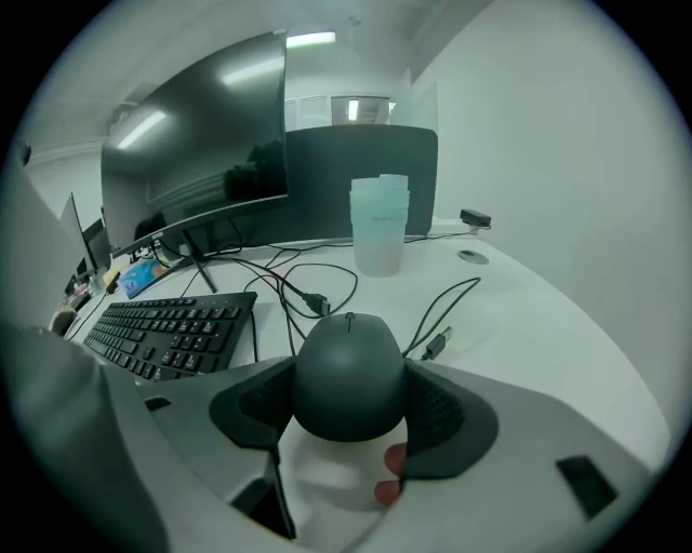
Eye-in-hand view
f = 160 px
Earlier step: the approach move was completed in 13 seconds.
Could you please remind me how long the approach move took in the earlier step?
The approach move took 13 seconds.
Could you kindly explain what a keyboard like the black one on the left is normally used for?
It is normally used for typing text and commands into a computer.
Given the point at (478,181) and the dark grey mouse at (348,373), return the one closer to the camera.
dark grey mouse at (348,373)
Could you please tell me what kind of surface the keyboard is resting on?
A white desk.
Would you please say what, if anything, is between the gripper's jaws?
A dark computer mouse is between the gripper's jaws.
